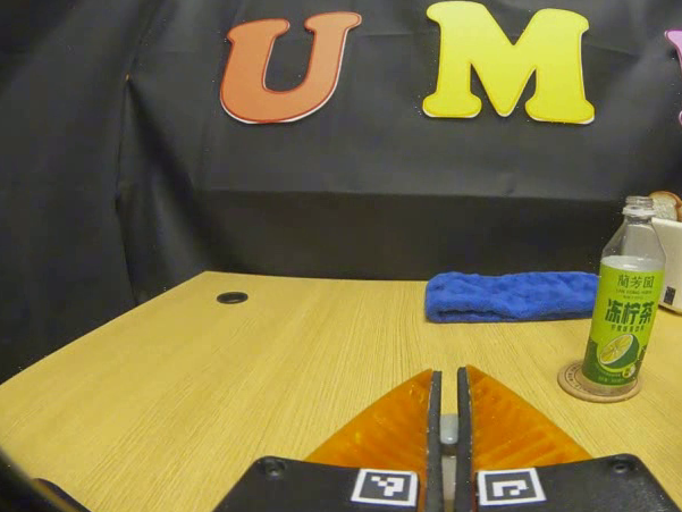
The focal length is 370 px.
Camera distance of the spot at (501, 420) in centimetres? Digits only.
9.9
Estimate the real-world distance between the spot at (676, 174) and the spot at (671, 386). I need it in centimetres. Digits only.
56.5
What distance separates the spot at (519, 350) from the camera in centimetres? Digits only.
37.6
